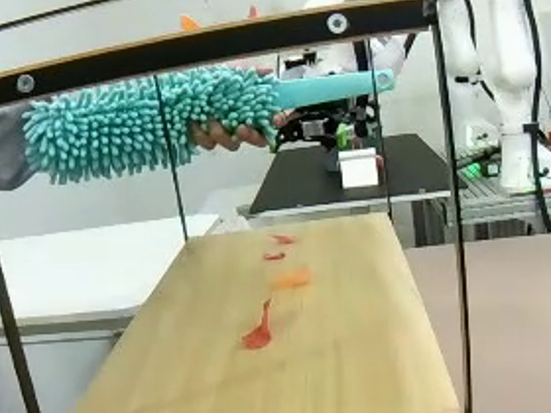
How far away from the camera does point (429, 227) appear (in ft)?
7.155

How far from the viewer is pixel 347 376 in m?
0.360

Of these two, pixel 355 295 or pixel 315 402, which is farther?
pixel 355 295

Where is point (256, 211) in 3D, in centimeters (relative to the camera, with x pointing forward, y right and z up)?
(198.1, -5.1, -1.3)

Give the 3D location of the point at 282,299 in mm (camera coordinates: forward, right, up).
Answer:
(482, 5, -63)

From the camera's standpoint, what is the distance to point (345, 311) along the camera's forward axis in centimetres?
44.8

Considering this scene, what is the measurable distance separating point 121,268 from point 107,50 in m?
0.980

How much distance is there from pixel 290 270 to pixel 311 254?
1.47 inches

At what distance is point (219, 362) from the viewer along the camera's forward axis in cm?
39.8

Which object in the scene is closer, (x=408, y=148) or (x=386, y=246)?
(x=386, y=246)

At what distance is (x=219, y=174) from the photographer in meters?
3.521

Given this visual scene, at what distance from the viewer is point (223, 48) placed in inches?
11.55

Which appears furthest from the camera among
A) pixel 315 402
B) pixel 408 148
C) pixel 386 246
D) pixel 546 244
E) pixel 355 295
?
pixel 408 148

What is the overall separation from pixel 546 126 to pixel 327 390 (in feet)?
8.216

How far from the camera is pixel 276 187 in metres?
2.214

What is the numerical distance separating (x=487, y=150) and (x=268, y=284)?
214.7 centimetres

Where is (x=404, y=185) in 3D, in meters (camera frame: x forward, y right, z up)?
(2.010, 0.366, 0.062)

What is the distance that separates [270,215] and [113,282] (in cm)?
81.8

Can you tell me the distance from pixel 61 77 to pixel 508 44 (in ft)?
6.494

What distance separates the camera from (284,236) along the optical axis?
635mm

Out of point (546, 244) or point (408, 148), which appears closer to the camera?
point (546, 244)

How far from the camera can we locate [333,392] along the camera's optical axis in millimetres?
346

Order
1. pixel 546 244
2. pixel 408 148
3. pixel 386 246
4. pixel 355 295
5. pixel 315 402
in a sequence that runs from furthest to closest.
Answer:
pixel 408 148 → pixel 546 244 → pixel 386 246 → pixel 355 295 → pixel 315 402
